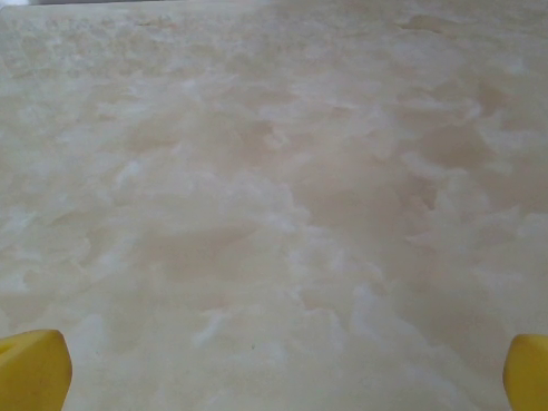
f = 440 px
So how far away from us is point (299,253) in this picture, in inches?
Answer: roughly 8 inches
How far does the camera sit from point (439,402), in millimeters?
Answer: roughly 152 millimeters
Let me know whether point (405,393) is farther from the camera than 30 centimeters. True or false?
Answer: false
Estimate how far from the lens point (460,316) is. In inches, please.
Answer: roughly 7 inches
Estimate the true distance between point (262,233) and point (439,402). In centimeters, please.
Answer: roughly 10 centimeters
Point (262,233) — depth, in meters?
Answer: roughly 0.21 meters
